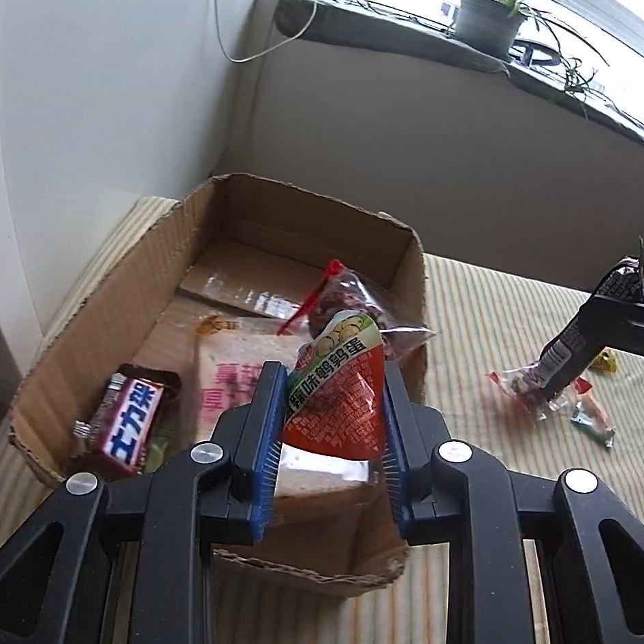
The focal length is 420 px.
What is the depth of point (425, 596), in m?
0.161
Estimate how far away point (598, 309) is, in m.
0.137
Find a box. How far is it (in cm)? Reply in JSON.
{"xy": [261, 241], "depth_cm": 34.9}
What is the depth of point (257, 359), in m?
0.212
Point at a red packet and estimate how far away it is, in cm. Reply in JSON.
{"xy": [336, 382], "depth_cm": 10.3}
